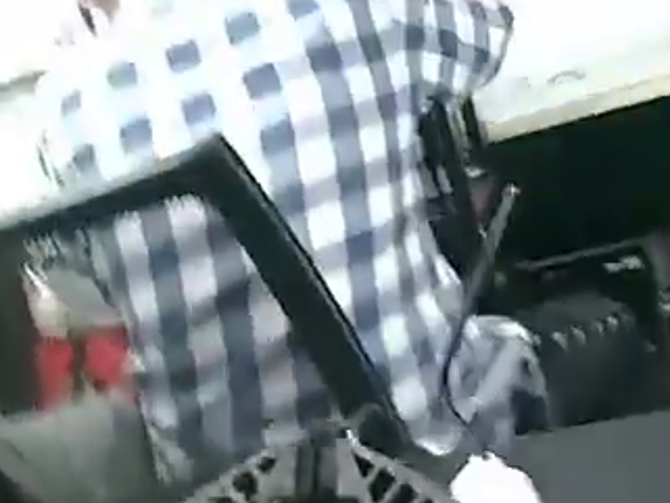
How far is the spot at pixel (309, 117) beyond the spot at pixel (328, 353) as seen from the camera? I need it in centimetres.
Answer: Something like 15.8 cm.
Compute the depth of the spot at pixel (568, 7) in camera coordinates. I need it in centimetres.
Answer: 154.6 cm.
depth from camera for the spot at pixel (278, 63)
I need it in centimetres.
Answer: Looks like 79.7 cm.
Between the spot at pixel (272, 255) and the spot at pixel (568, 7), how far is it? I need it in centimetres.
Answer: It's about 110.8 cm.
Verify: the spot at pixel (272, 255) has smaller depth from the camera than the spot at pixel (522, 378). Answer yes or no.
Answer: Yes
how far apart the spot at pixel (522, 378) and the spot at pixel (278, 63)
I need it in centimetres.
Answer: Approximately 37.0 cm.
How far away does the spot at pixel (474, 374) sit from the point where this was shot? I need it in centimetres.
Answer: 85.6 cm, roughly.
